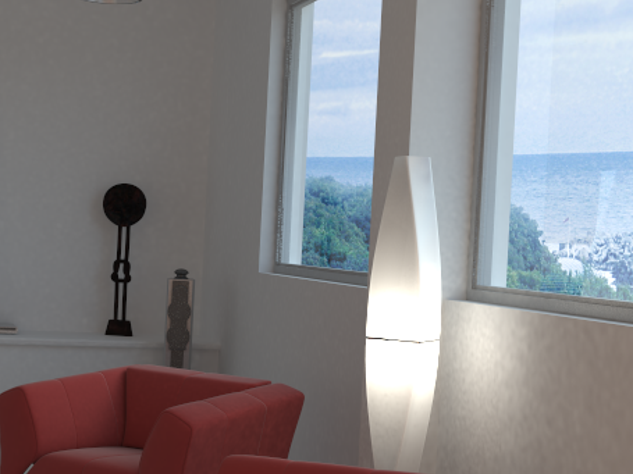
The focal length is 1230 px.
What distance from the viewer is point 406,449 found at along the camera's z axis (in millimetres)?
4897

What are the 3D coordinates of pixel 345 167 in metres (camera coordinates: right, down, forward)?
(0.16, -0.39, 7.01)

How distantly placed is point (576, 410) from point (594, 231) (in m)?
0.66

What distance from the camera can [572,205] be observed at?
4.73m

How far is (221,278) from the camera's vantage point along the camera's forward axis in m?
8.92

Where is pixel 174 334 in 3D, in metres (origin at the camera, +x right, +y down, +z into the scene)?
(-0.98, 0.67, 8.46)

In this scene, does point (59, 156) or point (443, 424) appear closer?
point (443, 424)

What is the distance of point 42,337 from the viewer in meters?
8.55

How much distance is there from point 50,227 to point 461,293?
14.7ft

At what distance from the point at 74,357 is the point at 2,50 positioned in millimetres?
2344

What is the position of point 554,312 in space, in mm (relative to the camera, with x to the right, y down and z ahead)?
(894, 284, 4764)

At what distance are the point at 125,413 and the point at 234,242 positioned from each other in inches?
106

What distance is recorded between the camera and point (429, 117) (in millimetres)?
5392

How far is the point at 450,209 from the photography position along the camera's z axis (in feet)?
17.8

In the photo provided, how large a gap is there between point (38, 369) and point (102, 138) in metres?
1.85

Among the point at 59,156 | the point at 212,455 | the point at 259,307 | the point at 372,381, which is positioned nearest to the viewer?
the point at 372,381

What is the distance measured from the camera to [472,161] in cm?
546

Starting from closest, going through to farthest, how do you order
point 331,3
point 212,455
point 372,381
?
point 372,381
point 212,455
point 331,3

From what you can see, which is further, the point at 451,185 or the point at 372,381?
the point at 451,185

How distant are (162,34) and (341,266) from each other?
126 inches

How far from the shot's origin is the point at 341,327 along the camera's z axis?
6.59 meters

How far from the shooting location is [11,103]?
898 centimetres

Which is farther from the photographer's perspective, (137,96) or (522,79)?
(137,96)
